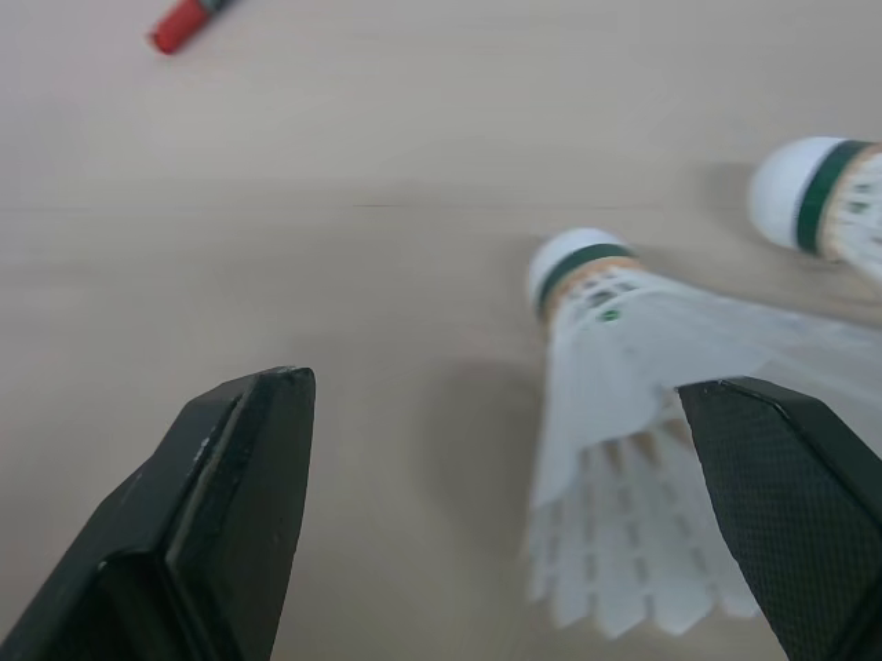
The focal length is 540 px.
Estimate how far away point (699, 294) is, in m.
0.140
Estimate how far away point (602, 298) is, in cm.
13.9
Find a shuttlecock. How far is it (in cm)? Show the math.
Pixel: (816, 192)
Opposite edges: (815, 138), (815, 255)
Size in pixels = 255 - 138 = 117 px
Real size ≈ 3.3 cm
Depth = focal length × real size / size in pixels = 540 × 3.3 / 117 = 15.2 cm
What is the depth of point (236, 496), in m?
0.062
